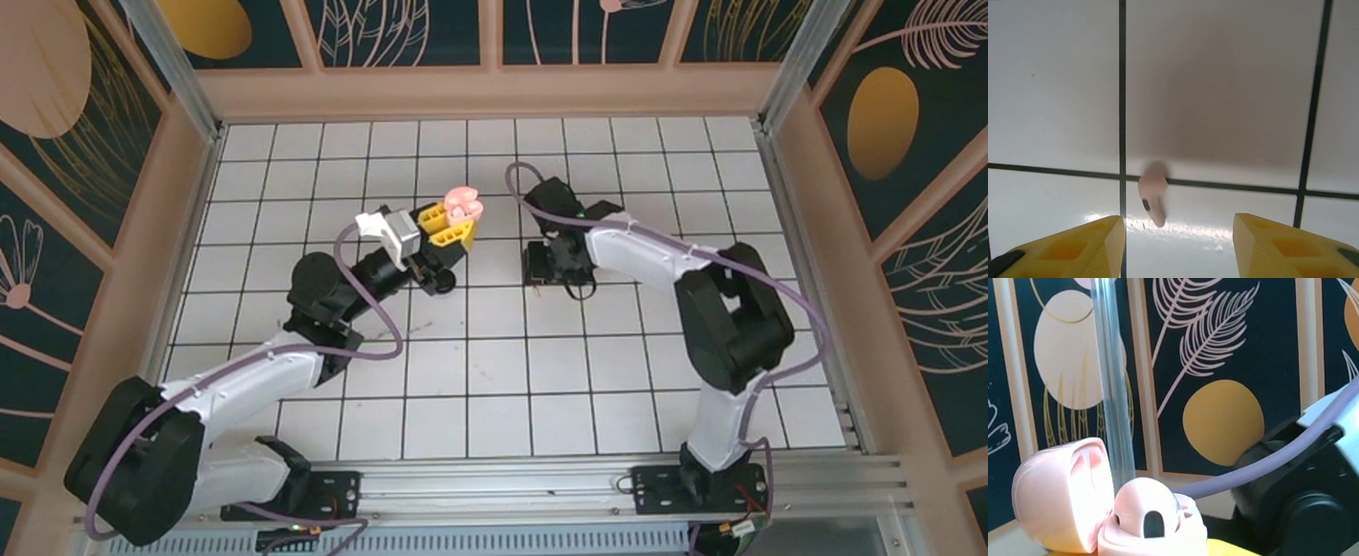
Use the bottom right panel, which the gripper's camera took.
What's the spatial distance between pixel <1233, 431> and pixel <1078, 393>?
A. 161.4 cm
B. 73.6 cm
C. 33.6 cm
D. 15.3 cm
C. 33.6 cm
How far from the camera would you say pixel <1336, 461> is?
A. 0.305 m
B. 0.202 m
B. 0.202 m
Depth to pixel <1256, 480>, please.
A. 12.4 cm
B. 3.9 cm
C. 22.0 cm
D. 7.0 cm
C. 22.0 cm
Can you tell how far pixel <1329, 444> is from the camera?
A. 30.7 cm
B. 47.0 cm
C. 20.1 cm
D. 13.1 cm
C. 20.1 cm
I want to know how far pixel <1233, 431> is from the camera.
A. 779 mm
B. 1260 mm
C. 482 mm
A. 779 mm
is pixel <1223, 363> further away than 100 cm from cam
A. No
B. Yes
A. No
